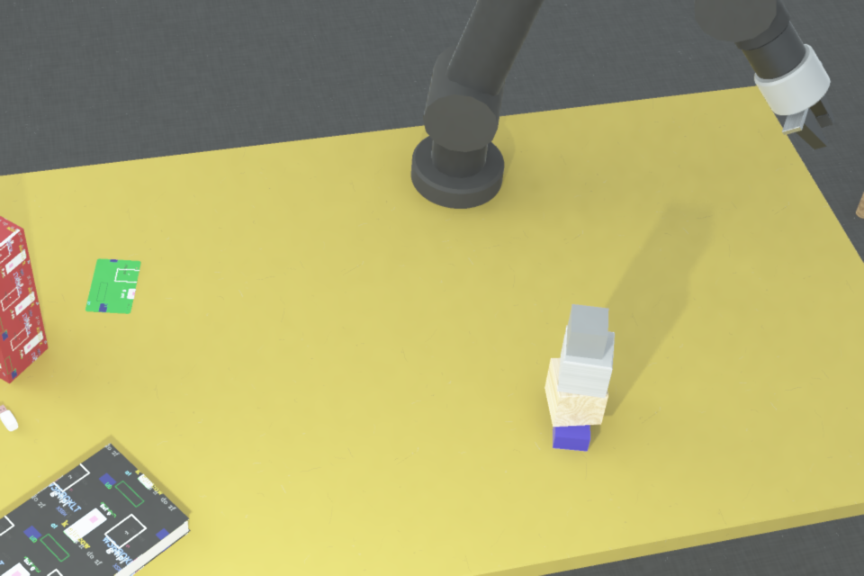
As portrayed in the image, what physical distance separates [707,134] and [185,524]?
928mm

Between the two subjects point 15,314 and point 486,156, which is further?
point 486,156

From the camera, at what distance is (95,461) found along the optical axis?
1.557m

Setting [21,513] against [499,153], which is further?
[499,153]

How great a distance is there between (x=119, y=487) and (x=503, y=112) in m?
1.900

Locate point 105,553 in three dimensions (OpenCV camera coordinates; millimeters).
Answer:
(-333, 270, 1483)

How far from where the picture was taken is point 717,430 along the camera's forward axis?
1.669m

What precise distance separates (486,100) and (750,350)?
17.28 inches

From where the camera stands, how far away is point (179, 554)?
151.4 cm

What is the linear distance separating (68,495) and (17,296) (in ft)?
0.746

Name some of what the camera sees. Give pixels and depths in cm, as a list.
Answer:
- cube [586, 372]: 156.1 cm
- block [587, 331]: 153.2 cm

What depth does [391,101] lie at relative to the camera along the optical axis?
3269 mm

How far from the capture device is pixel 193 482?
5.167 feet

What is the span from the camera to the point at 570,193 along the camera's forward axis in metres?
1.915

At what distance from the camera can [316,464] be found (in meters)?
1.601

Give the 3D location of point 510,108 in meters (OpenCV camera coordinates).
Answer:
(0.178, -0.405, 3.279)

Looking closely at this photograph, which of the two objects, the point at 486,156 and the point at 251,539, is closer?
the point at 251,539

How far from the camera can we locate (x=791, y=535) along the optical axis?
2.561m
